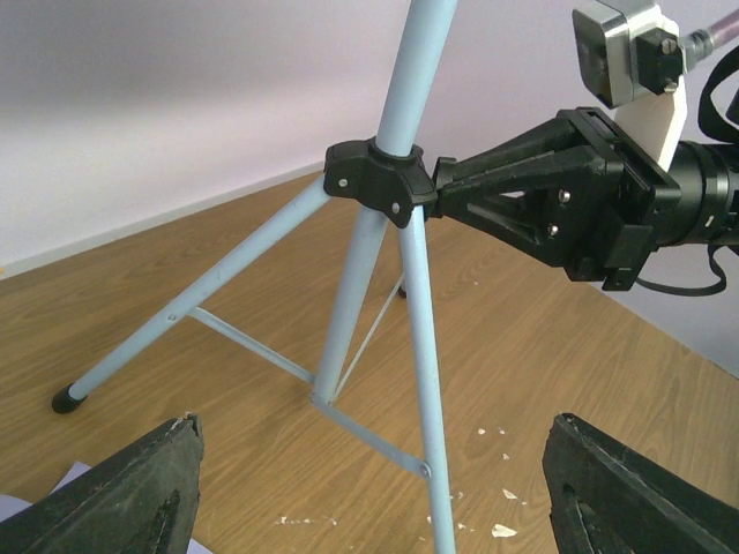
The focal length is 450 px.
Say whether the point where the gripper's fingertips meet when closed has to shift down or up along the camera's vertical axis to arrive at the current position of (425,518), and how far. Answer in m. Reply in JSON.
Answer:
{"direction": "down", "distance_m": 0.161}

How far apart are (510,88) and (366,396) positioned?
1.717ft

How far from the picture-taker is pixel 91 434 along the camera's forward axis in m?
0.358

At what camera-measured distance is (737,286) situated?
604 millimetres

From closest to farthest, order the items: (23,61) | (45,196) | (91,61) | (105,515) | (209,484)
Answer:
(105,515)
(209,484)
(23,61)
(91,61)
(45,196)

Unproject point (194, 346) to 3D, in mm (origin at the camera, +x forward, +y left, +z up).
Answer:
(438, 168, -63)

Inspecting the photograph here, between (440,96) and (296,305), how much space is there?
47.5cm

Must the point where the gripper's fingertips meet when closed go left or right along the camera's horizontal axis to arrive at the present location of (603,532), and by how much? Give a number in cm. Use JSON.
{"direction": "right", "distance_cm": 4.0}

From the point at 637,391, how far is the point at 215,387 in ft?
1.568

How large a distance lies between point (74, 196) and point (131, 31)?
0.180m

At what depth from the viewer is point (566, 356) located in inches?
21.62

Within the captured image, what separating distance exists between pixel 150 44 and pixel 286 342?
329mm

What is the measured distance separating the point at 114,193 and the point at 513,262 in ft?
1.742

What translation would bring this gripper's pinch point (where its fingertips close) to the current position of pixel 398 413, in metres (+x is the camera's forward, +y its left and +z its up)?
(0.342, -0.029, -0.093)

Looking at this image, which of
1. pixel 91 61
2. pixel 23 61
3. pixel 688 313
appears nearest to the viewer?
pixel 23 61

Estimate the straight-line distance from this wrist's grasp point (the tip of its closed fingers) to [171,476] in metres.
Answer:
0.039

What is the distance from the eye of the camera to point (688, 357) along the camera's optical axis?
23.78 inches

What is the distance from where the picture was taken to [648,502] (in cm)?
6.0

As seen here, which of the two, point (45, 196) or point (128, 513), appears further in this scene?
point (45, 196)

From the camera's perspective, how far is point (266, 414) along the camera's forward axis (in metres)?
0.405

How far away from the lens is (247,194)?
0.642 meters

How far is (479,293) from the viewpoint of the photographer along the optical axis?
59.7 centimetres

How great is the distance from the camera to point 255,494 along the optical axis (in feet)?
1.163

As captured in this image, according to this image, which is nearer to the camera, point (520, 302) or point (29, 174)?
point (29, 174)

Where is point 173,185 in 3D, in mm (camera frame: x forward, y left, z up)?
(572, 246, 123)

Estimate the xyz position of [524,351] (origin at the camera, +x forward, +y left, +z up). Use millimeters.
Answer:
(538, -187, -83)

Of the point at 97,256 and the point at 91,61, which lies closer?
the point at 91,61
